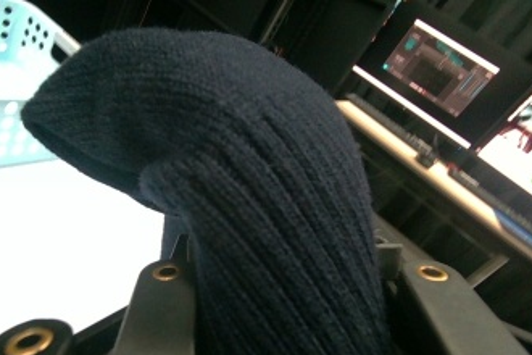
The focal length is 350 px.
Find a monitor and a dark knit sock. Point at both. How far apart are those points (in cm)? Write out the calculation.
Monitor: at (450, 76), depth: about 136.2 cm
Dark knit sock: at (178, 113), depth: about 6.4 cm
Difference across the image: about 92.0 cm
Depth difference = 136.2 - 6.4 = 129.8 cm
Straight-line distance = sqrt(difference across the image^2 + depth difference^2) = sqrt(92.0^2 + 129.8^2) = 159.1 cm
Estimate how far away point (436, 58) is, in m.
1.371
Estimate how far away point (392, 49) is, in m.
1.432
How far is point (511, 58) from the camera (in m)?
1.262
